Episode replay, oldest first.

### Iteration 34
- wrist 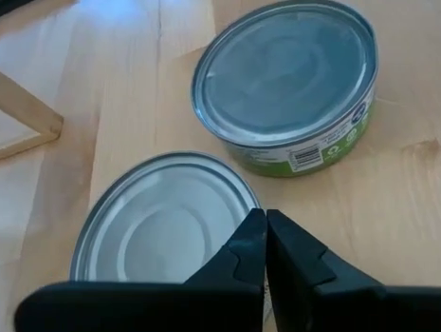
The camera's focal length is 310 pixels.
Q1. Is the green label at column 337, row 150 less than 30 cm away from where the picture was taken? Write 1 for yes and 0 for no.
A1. 1

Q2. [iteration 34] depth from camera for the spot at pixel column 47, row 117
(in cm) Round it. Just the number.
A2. 22


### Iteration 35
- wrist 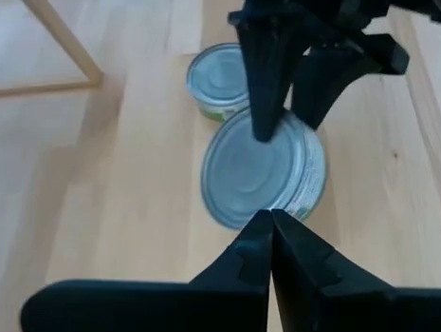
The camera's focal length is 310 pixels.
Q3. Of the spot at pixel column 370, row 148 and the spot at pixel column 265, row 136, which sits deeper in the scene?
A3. spot at pixel column 370, row 148

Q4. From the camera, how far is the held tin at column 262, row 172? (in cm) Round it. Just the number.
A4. 19

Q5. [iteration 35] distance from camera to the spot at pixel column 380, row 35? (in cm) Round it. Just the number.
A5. 22

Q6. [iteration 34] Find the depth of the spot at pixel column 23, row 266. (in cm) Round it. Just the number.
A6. 19

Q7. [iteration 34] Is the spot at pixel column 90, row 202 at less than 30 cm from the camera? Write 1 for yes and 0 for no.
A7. 1

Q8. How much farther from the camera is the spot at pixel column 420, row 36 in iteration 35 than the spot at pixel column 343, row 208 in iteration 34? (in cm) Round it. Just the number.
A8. 21

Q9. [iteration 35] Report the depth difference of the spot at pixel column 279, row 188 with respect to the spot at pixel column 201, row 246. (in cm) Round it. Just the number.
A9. -11

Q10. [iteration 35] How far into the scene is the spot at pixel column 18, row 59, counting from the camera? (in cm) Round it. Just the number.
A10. 44

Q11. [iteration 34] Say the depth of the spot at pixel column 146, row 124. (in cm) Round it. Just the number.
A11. 20

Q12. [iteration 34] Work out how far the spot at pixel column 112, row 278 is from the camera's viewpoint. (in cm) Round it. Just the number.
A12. 13

